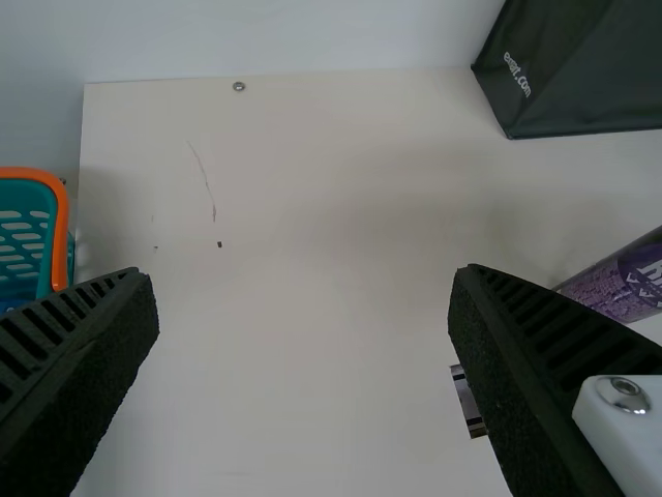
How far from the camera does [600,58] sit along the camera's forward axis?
40.1cm

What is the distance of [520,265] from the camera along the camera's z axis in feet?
1.365

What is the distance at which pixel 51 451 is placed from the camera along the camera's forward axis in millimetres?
71

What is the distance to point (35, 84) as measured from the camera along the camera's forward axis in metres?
0.437

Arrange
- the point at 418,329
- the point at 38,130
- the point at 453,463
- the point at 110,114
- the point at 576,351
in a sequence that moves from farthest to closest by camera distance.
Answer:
the point at 38,130 > the point at 110,114 > the point at 418,329 > the point at 453,463 > the point at 576,351

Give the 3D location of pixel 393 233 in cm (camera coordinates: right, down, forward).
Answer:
(6.4, -0.9, 41.3)

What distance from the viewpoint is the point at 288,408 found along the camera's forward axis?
1.074ft

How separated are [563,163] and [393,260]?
26.6 cm

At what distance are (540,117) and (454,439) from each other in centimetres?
36.6

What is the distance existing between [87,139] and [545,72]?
0.487 m

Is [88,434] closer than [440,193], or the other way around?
[88,434]

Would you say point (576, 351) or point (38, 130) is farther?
point (38, 130)

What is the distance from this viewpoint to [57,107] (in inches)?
18.39

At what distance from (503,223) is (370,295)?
175 millimetres

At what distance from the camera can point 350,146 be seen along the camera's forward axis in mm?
456

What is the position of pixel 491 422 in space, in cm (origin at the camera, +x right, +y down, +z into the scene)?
(3.5, 3.9, 8.6)

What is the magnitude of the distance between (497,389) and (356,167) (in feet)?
1.240

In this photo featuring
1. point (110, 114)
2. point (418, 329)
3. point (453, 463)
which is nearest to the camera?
point (453, 463)

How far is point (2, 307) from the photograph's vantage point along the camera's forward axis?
0.464m

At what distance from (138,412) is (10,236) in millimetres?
237

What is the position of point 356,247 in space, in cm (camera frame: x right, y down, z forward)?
(2.5, 0.6, 40.1)

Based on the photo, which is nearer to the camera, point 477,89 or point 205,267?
point 205,267

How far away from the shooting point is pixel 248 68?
1.565 feet
